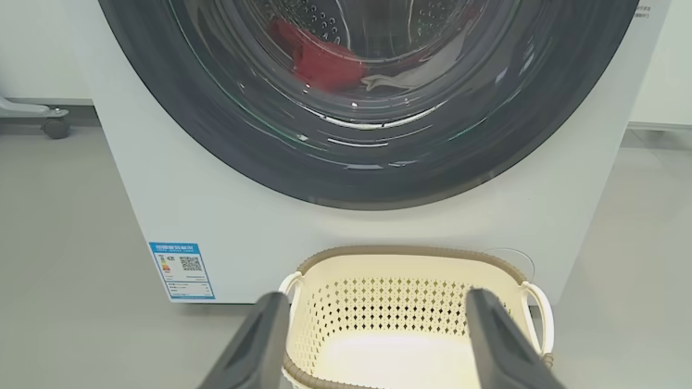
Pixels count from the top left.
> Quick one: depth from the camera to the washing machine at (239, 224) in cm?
56.5 centimeters
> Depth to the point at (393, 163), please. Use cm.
47.3 centimeters
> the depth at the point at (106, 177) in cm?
94.6 centimeters
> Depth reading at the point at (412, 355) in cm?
56.7 centimeters
